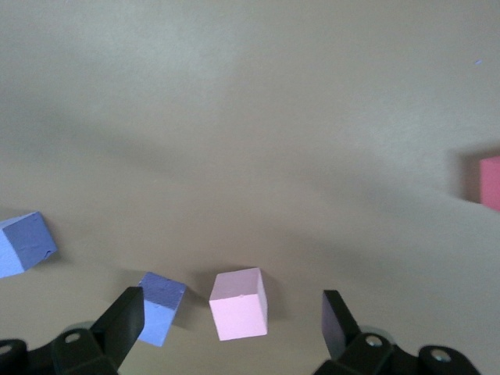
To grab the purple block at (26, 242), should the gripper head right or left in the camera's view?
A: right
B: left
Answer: B
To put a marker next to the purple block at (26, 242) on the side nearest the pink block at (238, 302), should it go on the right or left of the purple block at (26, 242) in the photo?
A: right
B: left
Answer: A
